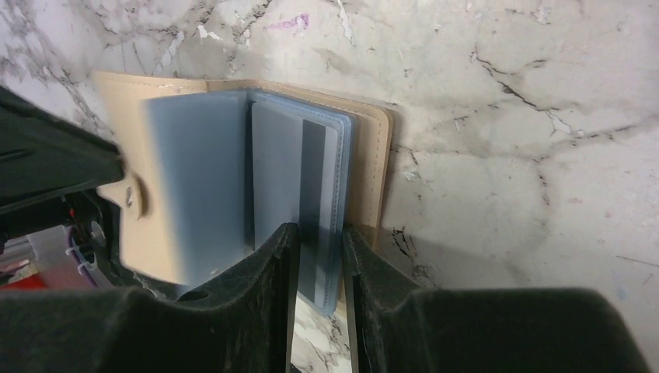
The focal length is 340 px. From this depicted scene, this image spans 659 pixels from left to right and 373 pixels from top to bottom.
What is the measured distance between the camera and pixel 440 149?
0.12m

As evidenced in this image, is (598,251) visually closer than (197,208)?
Yes

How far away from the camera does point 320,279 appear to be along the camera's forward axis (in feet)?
0.51

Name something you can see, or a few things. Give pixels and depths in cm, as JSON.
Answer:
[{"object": "grey striped card", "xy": [291, 179], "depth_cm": 14.9}]

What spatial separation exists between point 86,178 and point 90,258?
1.030 feet

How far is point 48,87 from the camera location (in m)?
0.34

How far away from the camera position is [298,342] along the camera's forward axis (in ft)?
0.67

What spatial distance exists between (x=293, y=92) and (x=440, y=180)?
2.94 inches

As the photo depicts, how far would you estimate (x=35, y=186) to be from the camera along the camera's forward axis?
0.526 feet

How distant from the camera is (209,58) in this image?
179 mm

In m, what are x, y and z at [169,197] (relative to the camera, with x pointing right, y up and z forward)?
(-0.072, -0.004, 0.148)

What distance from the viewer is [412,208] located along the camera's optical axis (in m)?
0.13

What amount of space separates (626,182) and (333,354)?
156mm

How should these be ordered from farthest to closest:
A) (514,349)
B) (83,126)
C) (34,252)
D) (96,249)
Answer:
1. (34,252)
2. (96,249)
3. (83,126)
4. (514,349)

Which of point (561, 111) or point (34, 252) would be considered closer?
point (561, 111)

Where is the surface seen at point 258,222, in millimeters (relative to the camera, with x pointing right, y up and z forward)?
(-38, -18, 176)

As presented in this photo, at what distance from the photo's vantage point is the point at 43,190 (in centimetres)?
16.3

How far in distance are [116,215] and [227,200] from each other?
23.6 cm
